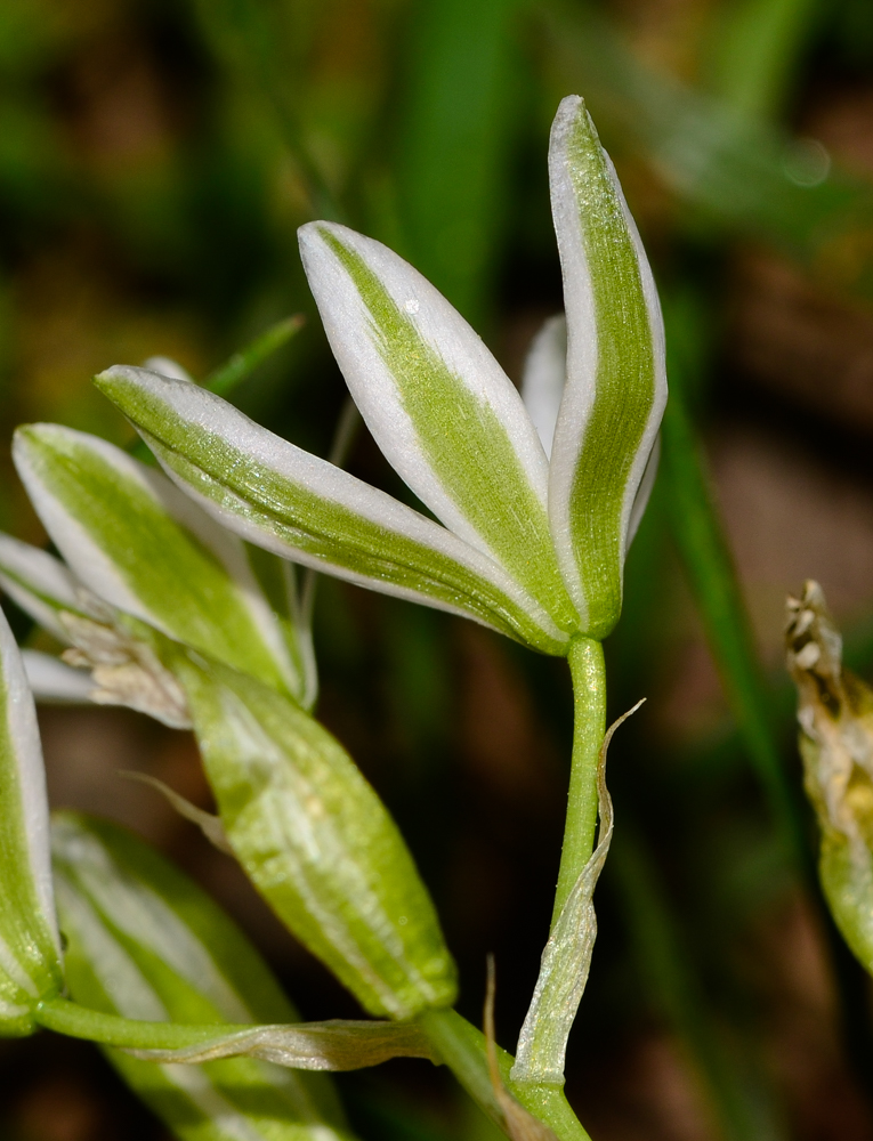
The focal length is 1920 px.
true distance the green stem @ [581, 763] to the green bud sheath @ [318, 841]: 1.0 centimeters
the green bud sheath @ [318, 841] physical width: 0.6 centimeters
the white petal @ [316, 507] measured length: 2.0 centimeters
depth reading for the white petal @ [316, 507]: 7.3 centimeters
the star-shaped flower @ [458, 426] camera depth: 7.3 centimeters
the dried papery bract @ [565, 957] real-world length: 1.5 centimeters
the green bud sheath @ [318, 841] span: 1.6 centimeters
